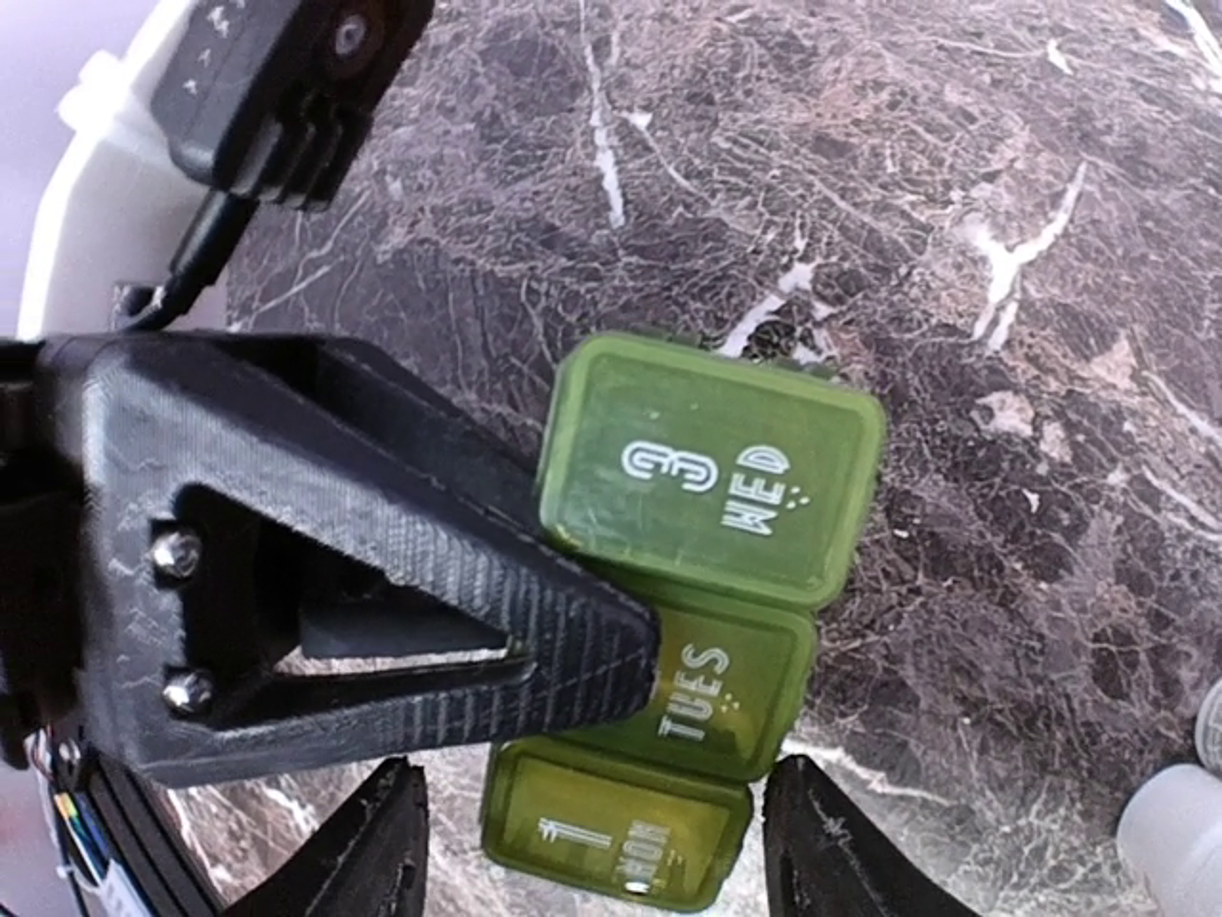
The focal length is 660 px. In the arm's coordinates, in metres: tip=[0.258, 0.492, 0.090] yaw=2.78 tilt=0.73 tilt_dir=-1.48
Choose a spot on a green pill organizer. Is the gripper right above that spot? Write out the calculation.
Green pill organizer: at (707, 478)
Going straight down, the gripper lands at: (595, 792)
Error right in the image ≈ 0.021 m
Error up in the image ≈ 0.045 m
Image right, in the arm's axes = (cos(yaw), sin(yaw)) = (cos(2.78), sin(2.78)) = (-0.935, 0.354)
Image up, in the arm's axes = (-sin(yaw), cos(yaw)) = (-0.354, -0.935)
Move = error right · image right + error up · image up = 0.021 · (-0.935, 0.354) + 0.045 · (-0.354, -0.935) = (-0.036, -0.035) m
New position = tip + move = (0.258, 0.492) + (-0.036, -0.035) = (0.222, 0.457) m
Length of the move = √((-0.036)² + (-0.035)²) = 0.050 m
Lined up (within 0.02 m)? 0.050 ≥ 0.02, so no
